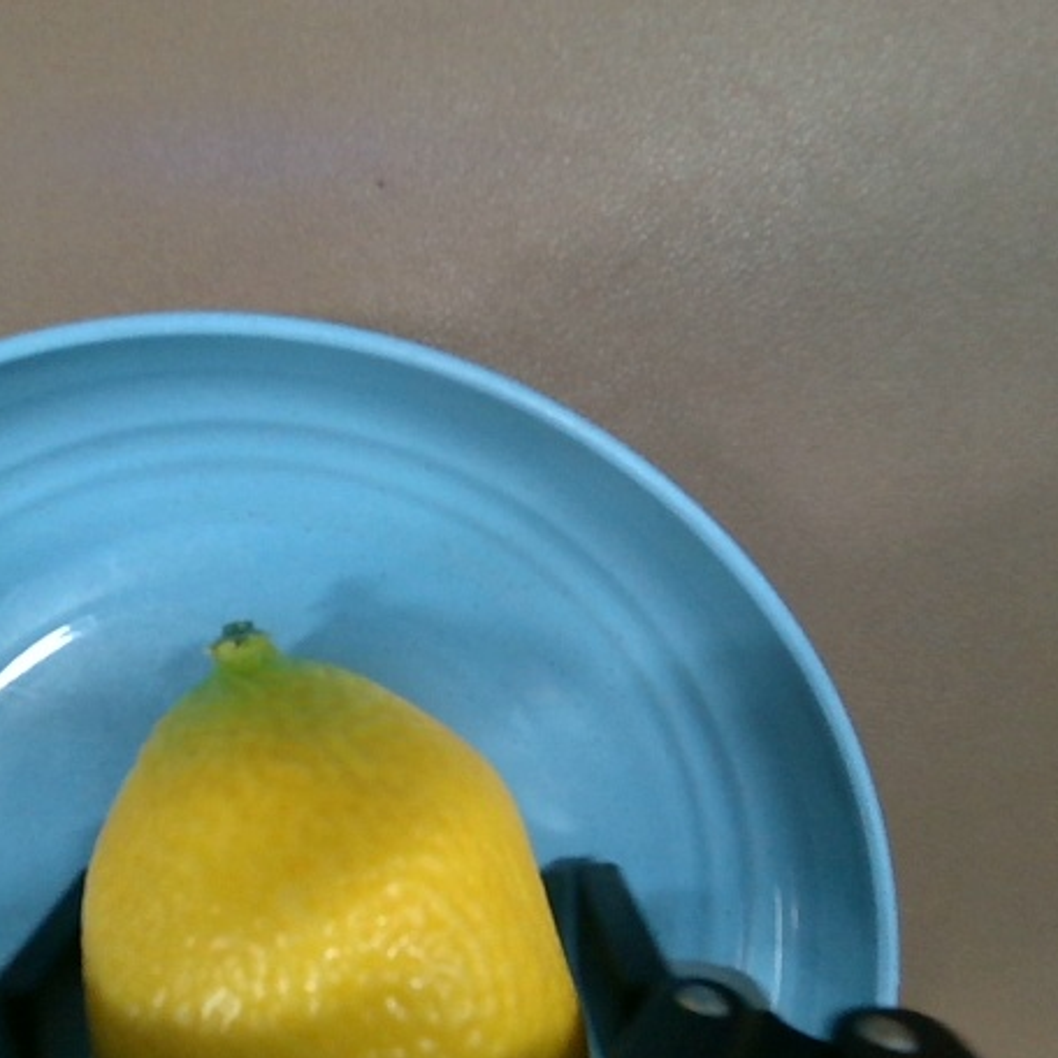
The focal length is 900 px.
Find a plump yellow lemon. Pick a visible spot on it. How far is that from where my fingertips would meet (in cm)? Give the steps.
Where the fingertips would meet: pixel (352, 887), depth ~ 16.4 cm
Plump yellow lemon: pixel (332, 894), depth ~ 9.2 cm
Forward = object depth - fingertip depth = 9.2 - 16.4 = -7.2 cm
Right of the fingertips ~ 0.3 cm
Down from the fingertips ~ -2.6 cm
Straight-line distance = sqrt(forward**2 + right**2 + down**2) = sqrt((-7.2)**2 + 0.3**2 + (-2.6)**2) = 7.7 cm
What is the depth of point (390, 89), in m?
0.136
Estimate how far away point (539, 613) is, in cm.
13.3
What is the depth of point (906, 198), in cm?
14.0
